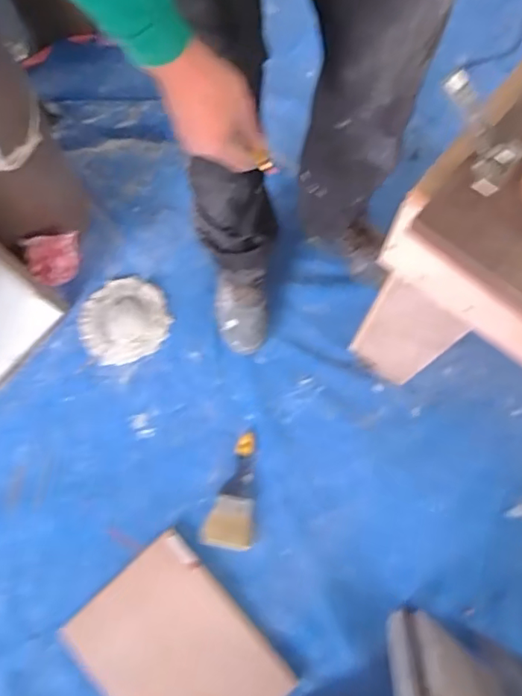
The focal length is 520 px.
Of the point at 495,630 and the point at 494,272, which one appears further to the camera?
the point at 495,630

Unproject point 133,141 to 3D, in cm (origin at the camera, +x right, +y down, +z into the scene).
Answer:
(-31.9, -51.4, 129.8)

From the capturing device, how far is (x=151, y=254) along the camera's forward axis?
3.950 ft

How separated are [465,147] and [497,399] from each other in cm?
71.7

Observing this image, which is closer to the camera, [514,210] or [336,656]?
[514,210]

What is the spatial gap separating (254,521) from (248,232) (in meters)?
0.57

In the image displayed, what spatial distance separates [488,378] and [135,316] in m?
0.78

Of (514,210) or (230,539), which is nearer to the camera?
(514,210)

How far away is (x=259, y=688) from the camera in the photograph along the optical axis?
0.92m

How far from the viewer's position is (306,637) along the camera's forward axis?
96.5 centimetres

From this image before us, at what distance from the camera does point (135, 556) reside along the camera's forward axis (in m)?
1.03

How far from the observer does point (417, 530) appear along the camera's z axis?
1043 mm

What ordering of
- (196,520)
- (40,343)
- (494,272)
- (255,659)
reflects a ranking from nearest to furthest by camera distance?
(494,272)
(255,659)
(196,520)
(40,343)

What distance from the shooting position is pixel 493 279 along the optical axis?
492 millimetres

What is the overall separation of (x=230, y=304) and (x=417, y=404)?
1.467ft

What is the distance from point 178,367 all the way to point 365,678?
27.11 inches

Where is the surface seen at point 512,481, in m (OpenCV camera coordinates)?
(0.506, 0.268, 1.048)

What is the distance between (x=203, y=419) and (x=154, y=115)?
0.77 m

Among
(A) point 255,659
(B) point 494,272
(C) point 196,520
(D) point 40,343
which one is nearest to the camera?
(B) point 494,272

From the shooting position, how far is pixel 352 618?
97.9cm

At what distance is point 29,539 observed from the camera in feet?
3.46

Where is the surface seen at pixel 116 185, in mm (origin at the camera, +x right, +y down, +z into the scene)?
(-355, -401, 1283)

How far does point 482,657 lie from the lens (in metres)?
0.91
